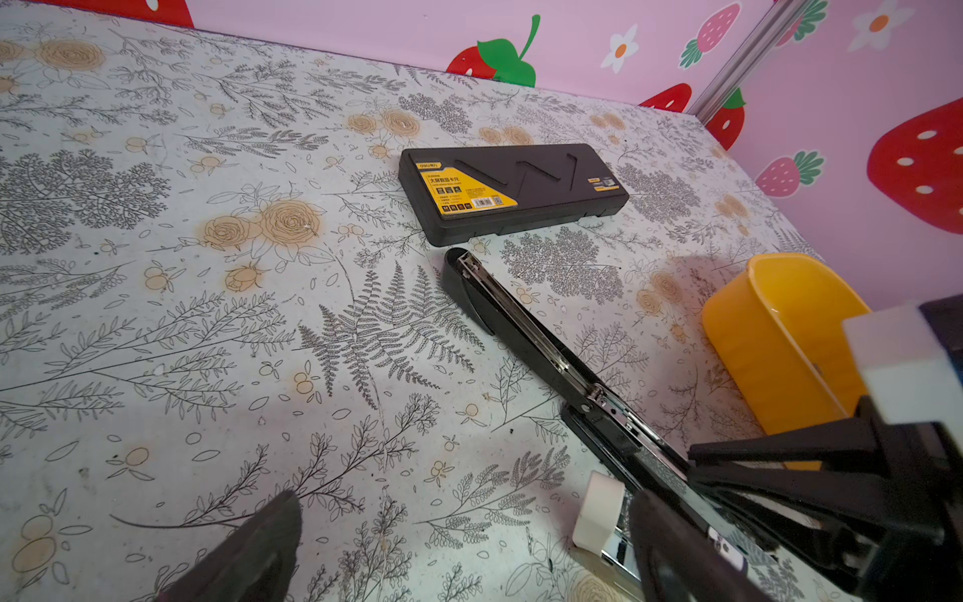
left or right of the gripper, the yellow tray at (790, 374)? right
How far in front of the tool tip does the yellow tray at (790, 374) sit along the gripper's pointing direction, ignoring sideways offset? (Unit: metres) 0.158
What's the depth of the yellow label at (459, 195) in this frame? (Unit: metres) 0.291
Shift the hand to face the yellow label at (459, 195): how much over and up or down? (Unit: metres) Use signs: + is left and down. [+0.004, -0.043]
